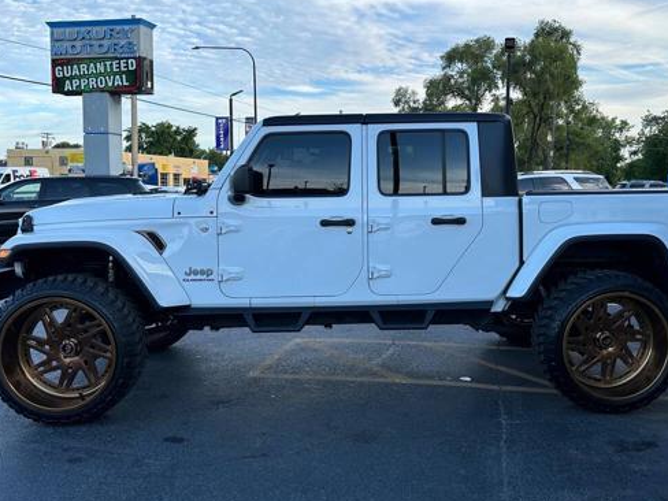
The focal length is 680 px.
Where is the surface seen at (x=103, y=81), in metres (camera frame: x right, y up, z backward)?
(-8.53, 6.27, -25.54)

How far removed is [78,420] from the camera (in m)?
4.79

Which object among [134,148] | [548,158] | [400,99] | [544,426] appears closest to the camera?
[544,426]

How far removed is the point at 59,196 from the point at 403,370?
34.4 feet

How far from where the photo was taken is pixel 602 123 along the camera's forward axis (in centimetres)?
6968

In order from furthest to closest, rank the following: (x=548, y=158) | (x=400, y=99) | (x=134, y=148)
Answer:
(x=400, y=99) → (x=548, y=158) → (x=134, y=148)

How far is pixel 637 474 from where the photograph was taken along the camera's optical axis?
3815mm

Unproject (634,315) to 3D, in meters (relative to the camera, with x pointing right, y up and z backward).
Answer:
(2.17, -0.47, -4.83)

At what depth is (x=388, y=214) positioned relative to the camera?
4.68 meters

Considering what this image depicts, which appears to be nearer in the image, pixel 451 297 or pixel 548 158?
pixel 451 297

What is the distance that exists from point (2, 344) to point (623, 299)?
4345 millimetres

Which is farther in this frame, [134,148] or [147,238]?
[134,148]

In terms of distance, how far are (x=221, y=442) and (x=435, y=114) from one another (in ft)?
8.73

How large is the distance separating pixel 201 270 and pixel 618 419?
3.08m

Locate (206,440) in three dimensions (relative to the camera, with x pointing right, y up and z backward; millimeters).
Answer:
(-827, -1228, -4493)

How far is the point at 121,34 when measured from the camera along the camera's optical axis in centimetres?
2589

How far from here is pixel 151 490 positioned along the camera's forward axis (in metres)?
3.79

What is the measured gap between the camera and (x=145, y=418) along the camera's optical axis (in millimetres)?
4936

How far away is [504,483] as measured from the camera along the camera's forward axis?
147 inches

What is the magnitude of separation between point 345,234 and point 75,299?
1.89m

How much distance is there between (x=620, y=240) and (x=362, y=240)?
1806 millimetres

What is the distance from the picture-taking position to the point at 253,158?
15.8 ft

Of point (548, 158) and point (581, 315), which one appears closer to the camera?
point (581, 315)
